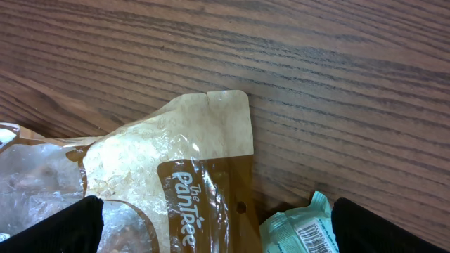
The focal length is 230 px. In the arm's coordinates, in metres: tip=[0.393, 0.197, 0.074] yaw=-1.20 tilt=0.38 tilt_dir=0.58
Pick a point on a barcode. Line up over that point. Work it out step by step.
Barcode: pixel (310, 232)
Going straight down, the gripper lands at: (229, 176)
Offset right in the image ≈ 0.054 m
Offset up in the image ≈ -0.041 m
Image right, in the arm's axes = (cos(yaw), sin(yaw)) = (cos(-1.20), sin(-1.20)) = (0.362, -0.932)
Image up, in the arm's axes = (-sin(yaw), cos(yaw)) = (0.932, 0.362)
Move = offset right × image right + offset up × image up = 0.054 × (0.362, -0.932) + (-0.041) × (0.932, 0.362) = (-0.019, -0.065) m
Target = tip + move = (0.393, 0.197) + (-0.019, -0.065) = (0.374, 0.132) m
Length of the move = √((-0.019)² + (-0.065)²) = 0.068 m
Lined up to begin with (within 0.02 m)? 0.068 ≥ 0.02, so no
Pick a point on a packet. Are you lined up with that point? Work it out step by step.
Packet: pixel (296, 231)
Going straight down, the gripper lands at: (229, 176)
Offset right in the image ≈ 0.045 m
Offset up in the image ≈ -0.041 m
Image right, in the arm's axes = (cos(yaw), sin(yaw)) = (cos(-1.20), sin(-1.20)) = (0.362, -0.932)
Image up, in the arm's axes = (-sin(yaw), cos(yaw)) = (0.932, 0.362)
Move = offset right × image right + offset up × image up = 0.045 × (0.362, -0.932) + (-0.041) × (0.932, 0.362) = (-0.022, -0.057) m
Target = tip + move = (0.393, 0.197) + (-0.022, -0.057) = (0.371, 0.140) m
Length of the move = √((-0.022)² + (-0.057)²) = 0.061 m
Lined up (within 0.02 m)? 0.061 ≥ 0.02, so no
